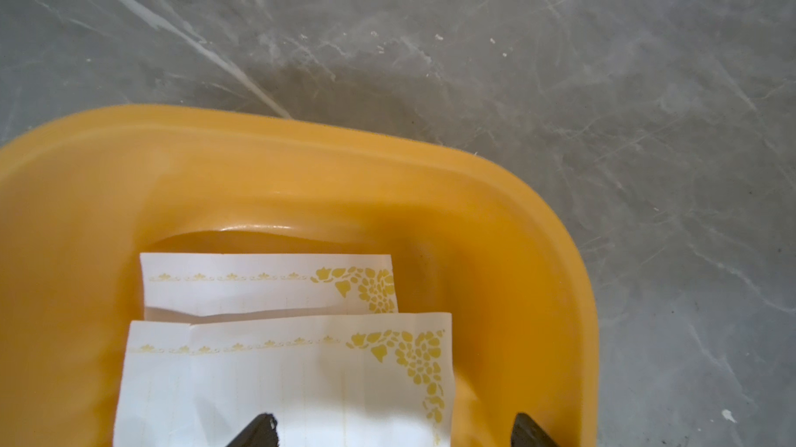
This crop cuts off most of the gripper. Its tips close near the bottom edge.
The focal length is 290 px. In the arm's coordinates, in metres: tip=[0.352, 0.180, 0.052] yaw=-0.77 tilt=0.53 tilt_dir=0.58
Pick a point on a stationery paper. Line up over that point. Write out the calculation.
Stationery paper: at (353, 378)
Where the gripper would land: (381, 401)
Gap right in the picture: about -0.011 m
Gap up in the picture: about 0.009 m
Picture right, in the arm's axes = (cos(yaw), sin(yaw)) = (cos(-0.77), sin(-0.77)) = (0.718, -0.696)
Picture up, in the arm's axes = (-sin(yaw), cos(yaw)) = (0.696, 0.718)
Move = gap right * picture right + gap up * picture up = -0.011 * (0.718, -0.696) + 0.009 * (0.696, 0.718) = (-0.002, 0.014) m
Goal = tip + move = (0.352, 0.180) + (-0.002, 0.014) = (0.350, 0.194) m
Length of the move = sqrt((-0.002)^2 + 0.014^2) = 0.014 m
Lined up before moving (within 0.02 m)? 0.014 < 0.02, so yes
